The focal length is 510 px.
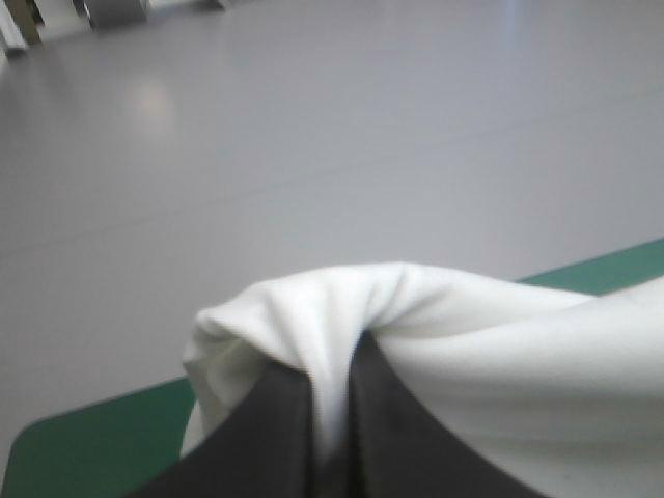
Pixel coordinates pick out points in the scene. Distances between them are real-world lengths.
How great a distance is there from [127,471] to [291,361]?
633 mm

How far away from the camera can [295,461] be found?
0.067m

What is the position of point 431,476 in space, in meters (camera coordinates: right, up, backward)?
(0.012, -0.030, -0.062)

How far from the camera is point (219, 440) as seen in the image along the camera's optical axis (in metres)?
0.072

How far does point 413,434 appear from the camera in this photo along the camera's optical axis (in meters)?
0.073

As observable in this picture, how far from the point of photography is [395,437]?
7.2 centimetres

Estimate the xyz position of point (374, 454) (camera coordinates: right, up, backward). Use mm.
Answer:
(6, -30, -68)

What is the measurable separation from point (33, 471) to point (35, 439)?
4.6 cm

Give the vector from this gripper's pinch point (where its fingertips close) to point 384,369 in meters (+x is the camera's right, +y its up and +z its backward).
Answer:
(0.009, 0.005, 0.027)

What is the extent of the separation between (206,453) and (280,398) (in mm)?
17

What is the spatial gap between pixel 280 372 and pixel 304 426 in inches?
0.58

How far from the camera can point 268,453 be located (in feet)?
0.222

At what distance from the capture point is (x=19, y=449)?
2.163 feet

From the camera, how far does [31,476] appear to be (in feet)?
2.061

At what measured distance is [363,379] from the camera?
89 millimetres

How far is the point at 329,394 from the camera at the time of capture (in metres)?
0.096

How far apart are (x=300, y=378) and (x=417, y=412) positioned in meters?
0.021

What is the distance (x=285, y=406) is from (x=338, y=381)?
2.0 centimetres

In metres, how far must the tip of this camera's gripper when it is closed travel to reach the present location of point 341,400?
0.025

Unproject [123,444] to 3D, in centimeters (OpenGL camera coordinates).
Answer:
(-25.4, -27.6, -64.7)
